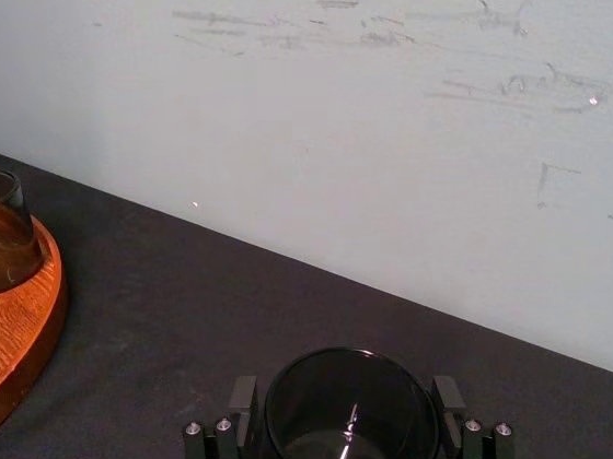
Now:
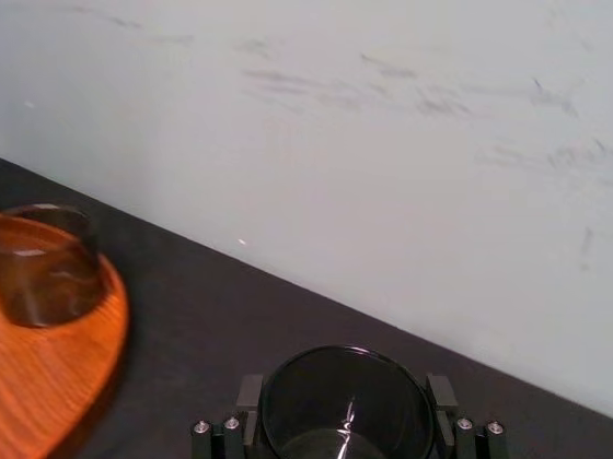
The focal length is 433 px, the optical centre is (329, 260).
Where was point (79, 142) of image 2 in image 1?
[11, 106]
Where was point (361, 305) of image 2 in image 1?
[320, 262]
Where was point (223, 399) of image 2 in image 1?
[171, 363]
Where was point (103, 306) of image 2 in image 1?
[39, 274]
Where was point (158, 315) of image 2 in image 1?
[101, 281]
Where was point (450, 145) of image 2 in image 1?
[398, 81]
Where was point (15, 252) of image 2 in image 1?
out of view
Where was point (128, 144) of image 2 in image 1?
[64, 105]
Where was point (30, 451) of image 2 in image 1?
out of view
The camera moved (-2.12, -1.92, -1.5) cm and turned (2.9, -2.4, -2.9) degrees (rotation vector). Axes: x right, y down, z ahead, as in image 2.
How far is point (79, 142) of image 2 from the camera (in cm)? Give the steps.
In image 1: (11, 106)
Lens distortion: small
Corrected for the turn = (11, 106) rotated by (-2.9, 2.4, 2.9) degrees = (50, 120)
Disparity in x = 50 - 79 = -29 px
Pixels from centre = 50 - 329 = -279 px
Depth = (focal length × move right - pixels from centre × move ahead) / disparity = (433 × (-2.12) - (-279) × (-1.5)) / (-29) = (-917.96 - 418.5) / (-29) = -1336.46 / (-29) = 46.1 cm
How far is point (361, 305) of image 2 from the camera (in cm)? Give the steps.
In image 1: (320, 262)
Lens distortion: small
Corrected for the turn = (320, 262) rotated by (-2.9, 2.4, 2.9) degrees = (337, 284)
Disparity in x = 337 - 361 = -24 px
Pixels from centre = 337 - 329 = 8 px
Depth = (focal length × move right - pixels from centre × move ahead) / disparity = (433 × (-2.12) - 8 × (-1.5)) / (-24) = (-917.96 - (-12)) / (-24) = -905.96 / (-24) = 37.7 cm
